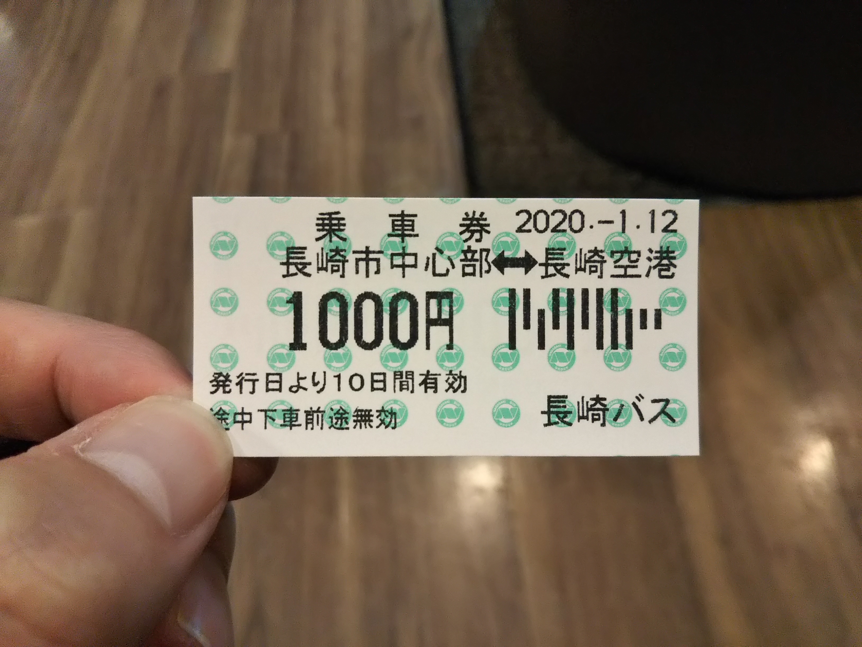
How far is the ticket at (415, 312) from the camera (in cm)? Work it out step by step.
Endpoints: (195, 324), (697, 324)
Physical size ≈ 5.7 cm
Apparent size = 697 - 195 = 502 px
Focal length ≈ 750 px
Depth = focal length × physical size / apparent size = 750 × 5.7 / 502 = 8.5 cm
